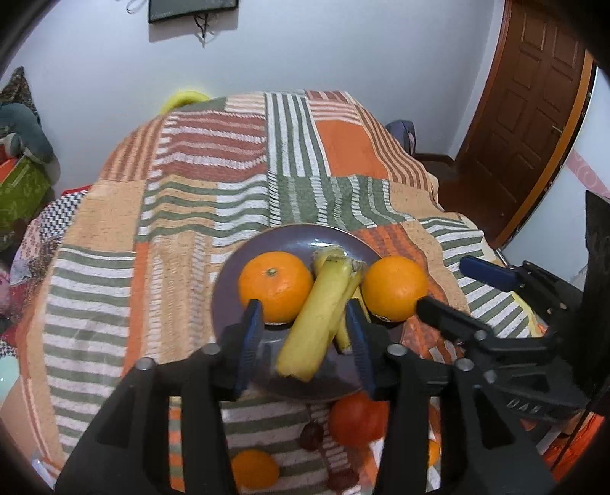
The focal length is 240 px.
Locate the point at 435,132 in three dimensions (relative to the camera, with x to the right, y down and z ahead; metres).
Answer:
(1.077, -0.941, 1.566)

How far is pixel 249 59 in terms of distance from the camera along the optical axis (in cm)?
83.0

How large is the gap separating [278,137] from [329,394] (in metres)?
0.392

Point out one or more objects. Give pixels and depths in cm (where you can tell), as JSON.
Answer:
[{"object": "red tomato", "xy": [357, 419], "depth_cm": 13.0}, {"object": "large orange", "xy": [395, 288], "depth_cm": 19.0}, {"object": "dark purple plate", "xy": [236, 274]}, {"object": "wooden door", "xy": [526, 114]}]

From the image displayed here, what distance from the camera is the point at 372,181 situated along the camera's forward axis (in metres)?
0.384

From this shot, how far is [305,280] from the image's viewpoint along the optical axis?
0.199m

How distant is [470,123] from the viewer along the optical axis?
57.36 inches

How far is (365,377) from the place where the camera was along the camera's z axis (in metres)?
0.071

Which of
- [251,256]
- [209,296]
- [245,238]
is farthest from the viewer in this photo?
[245,238]

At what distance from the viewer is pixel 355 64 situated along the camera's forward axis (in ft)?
3.251

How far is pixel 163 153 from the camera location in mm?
305

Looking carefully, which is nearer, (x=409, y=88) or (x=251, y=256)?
(x=251, y=256)

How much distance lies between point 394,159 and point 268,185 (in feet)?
0.973

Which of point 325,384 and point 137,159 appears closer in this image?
point 325,384

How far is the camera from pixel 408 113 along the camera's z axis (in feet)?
4.455

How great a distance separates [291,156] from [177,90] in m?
0.938

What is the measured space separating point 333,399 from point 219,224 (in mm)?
238

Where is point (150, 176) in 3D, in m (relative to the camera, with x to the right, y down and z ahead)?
(-0.239, -0.107, 0.289)
